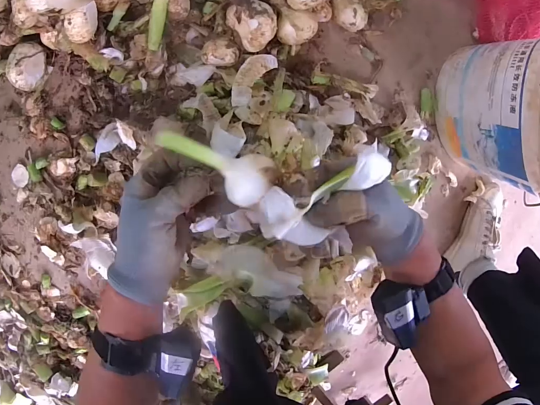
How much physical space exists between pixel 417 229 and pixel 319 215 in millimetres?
99

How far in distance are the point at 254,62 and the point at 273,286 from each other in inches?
9.74

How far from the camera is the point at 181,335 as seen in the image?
0.249m

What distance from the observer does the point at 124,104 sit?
36.1 cm

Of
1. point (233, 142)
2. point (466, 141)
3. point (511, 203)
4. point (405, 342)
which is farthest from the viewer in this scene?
point (511, 203)

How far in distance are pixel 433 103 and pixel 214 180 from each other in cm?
39.6

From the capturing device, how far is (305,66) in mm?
405

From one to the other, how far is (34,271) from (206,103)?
1.220 ft

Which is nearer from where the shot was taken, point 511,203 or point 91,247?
point 91,247

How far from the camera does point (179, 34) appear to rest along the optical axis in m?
0.346

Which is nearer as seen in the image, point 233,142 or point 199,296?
point 233,142

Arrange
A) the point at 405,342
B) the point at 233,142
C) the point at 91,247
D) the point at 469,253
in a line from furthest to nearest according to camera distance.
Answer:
the point at 469,253
the point at 91,247
the point at 233,142
the point at 405,342

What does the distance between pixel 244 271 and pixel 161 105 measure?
0.717ft

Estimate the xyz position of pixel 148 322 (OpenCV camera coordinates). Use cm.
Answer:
(-10.4, 10.4, 25.1)

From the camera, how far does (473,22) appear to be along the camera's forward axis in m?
0.449

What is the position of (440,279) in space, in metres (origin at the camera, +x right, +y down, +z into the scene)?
(0.163, 0.074, 0.273)

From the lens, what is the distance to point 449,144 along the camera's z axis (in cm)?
48.3

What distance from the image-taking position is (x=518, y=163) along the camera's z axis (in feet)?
1.094

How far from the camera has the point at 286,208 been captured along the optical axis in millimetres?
237

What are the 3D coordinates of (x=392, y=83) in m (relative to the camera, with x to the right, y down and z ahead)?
(0.187, -0.179, 0.443)

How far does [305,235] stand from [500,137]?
0.322m

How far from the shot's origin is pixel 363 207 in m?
0.239

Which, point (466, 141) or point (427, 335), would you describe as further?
point (466, 141)
